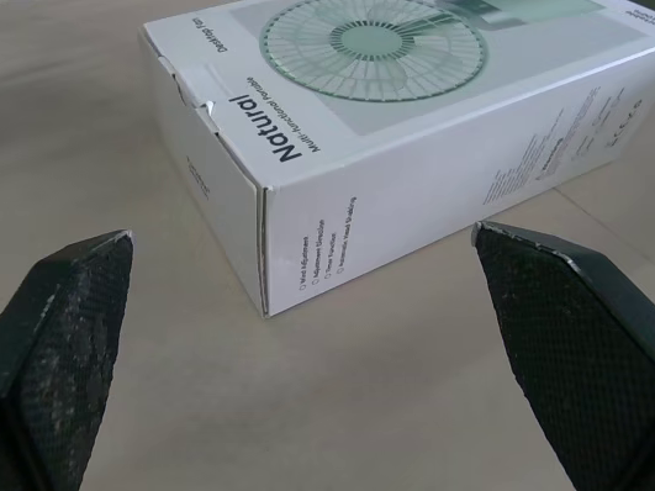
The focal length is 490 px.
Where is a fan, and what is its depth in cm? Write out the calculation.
Pixel: (370, 47)
Endpoints: (262, 47), (485, 47)
Size in pixels = 485 - 262 = 223 px
Actual size ≈ 10.9 cm
Depth = focal length * actual size / size in pixels = 490 * 10.9 / 223 = 24.0 cm
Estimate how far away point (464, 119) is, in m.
0.200
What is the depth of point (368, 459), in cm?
18.1
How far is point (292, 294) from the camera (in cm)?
22.2
